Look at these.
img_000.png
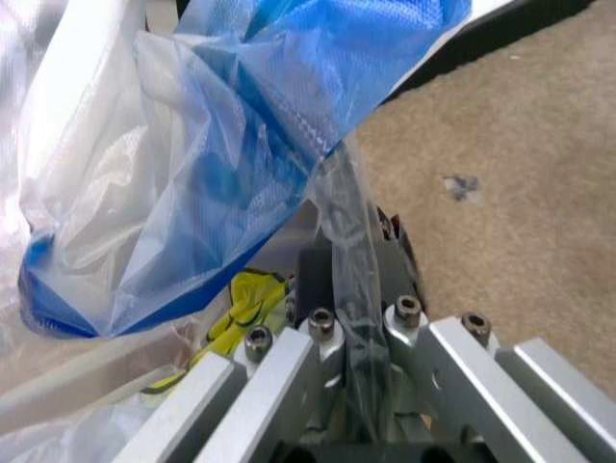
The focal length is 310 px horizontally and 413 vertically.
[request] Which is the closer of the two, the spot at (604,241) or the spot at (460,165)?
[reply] the spot at (604,241)
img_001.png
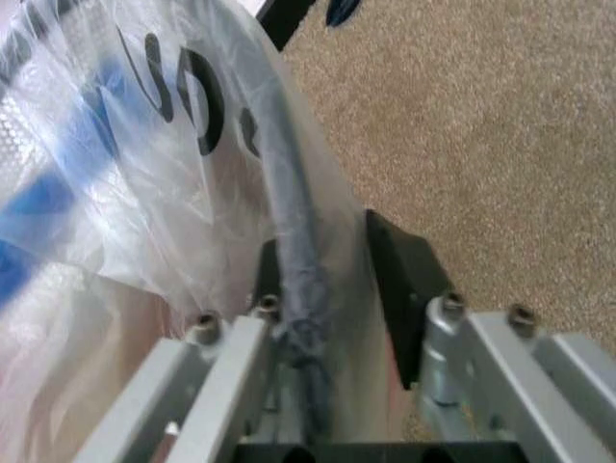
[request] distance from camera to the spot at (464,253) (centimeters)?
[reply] 27.2 centimetres
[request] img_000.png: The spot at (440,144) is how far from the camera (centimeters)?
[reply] 43.5 centimetres
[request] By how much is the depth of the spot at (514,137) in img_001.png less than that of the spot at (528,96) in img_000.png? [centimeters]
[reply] 15.7 centimetres
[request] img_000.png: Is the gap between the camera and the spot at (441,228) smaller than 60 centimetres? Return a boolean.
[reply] true
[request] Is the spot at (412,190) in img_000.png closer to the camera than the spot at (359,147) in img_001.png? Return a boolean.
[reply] false
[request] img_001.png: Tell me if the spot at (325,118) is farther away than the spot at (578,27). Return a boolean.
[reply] true
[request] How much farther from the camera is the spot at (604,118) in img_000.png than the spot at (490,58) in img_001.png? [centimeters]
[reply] 9.6 centimetres
